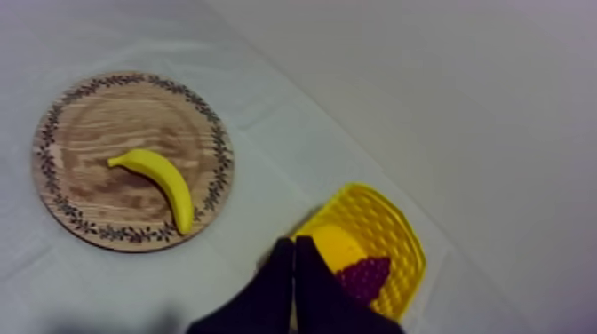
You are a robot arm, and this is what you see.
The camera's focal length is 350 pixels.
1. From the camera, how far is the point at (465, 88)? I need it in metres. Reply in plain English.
The point at (465, 88) sits about 0.543 m away.
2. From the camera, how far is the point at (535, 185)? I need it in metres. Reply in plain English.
The point at (535, 185) sits about 0.542 m away.
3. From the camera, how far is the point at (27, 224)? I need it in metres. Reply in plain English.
The point at (27, 224) sits about 0.315 m away.
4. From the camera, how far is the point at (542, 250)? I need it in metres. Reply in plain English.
The point at (542, 250) sits about 0.578 m away.
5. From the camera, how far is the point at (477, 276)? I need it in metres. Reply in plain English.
The point at (477, 276) sits about 0.664 m away.
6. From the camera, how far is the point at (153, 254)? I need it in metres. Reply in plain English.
The point at (153, 254) sits about 0.389 m away.
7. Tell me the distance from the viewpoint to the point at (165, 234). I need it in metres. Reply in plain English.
0.400 m or so.
